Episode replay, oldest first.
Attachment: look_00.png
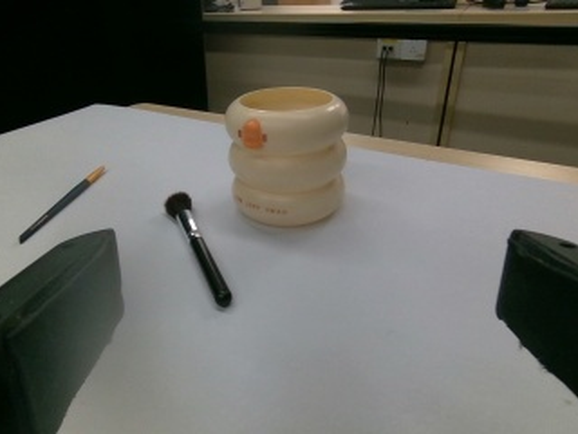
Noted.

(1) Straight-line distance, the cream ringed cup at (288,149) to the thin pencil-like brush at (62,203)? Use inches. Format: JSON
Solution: {"estimate_in": 9.6}
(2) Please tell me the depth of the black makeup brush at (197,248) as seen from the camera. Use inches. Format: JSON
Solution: {"estimate_in": 11.7}
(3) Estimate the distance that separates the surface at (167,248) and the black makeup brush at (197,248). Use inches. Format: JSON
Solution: {"estimate_in": 1.4}
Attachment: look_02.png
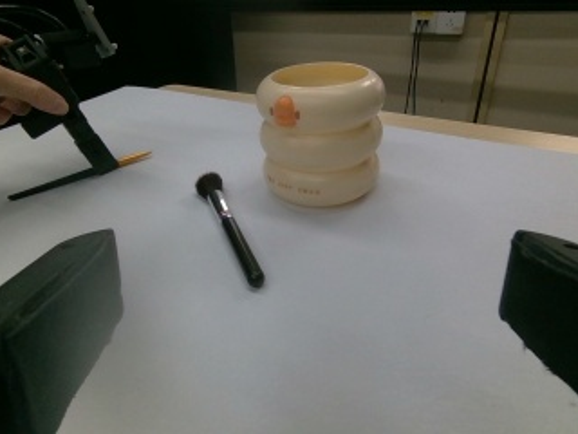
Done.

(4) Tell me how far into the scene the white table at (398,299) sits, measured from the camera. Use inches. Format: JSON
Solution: {"estimate_in": 9.5}
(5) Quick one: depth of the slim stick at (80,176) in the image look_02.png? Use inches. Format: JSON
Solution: {"estimate_in": 15.8}
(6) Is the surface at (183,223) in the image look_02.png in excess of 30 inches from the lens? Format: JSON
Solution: {"estimate": false}
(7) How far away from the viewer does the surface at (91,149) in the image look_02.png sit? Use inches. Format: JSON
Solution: {"estimate_in": 15.2}
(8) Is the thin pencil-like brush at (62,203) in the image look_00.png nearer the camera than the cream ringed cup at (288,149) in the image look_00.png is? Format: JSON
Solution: {"estimate": false}
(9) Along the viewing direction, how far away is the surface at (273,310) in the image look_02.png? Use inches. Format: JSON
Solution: {"estimate_in": 9.4}
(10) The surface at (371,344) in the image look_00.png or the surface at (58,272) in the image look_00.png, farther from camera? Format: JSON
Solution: {"estimate": "surface at (371,344) in the image look_00.png"}
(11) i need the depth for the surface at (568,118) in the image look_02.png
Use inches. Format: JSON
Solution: {"estimate_in": 52.8}
